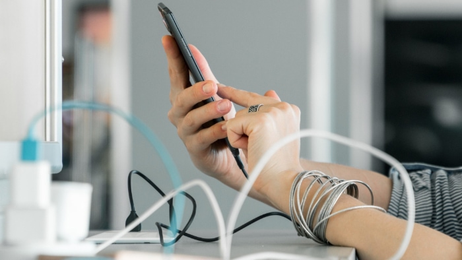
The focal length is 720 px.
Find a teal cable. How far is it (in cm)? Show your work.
Pixel: (136, 126)
Opposite edges: (65, 101), (181, 181)
Size in pixels = √((181 − 65)² + (181 − 101)²) = 141 px
Real size ≈ 15.4 cm
Distance = focal length × real size / size in pixels = 720 × 15.4 / 141 = 78.6 cm
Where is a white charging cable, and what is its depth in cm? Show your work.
Pixel: (165, 200)
Opposite edges: (95, 249), (219, 208)
Size in pixels = √((219 − 95)² + (249 − 208)²) = 131 px
Real size ≈ 15.9 cm
Distance = focal length × real size / size in pixels = 720 × 15.9 / 131 = 87.4 cm
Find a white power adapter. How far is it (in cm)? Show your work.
Pixel: (30, 205)
Opposite edges: (28, 244), (32, 161)
Size in pixels = √((32 − 28)² + (244 − 161)²) = 83 px
Real size ≈ 8.3 cm
Distance = focal length × real size / size in pixels = 720 × 8.3 / 83 = 72.0 cm
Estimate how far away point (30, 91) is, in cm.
118.5
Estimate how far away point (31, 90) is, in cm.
118.8
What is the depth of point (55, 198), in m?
0.76
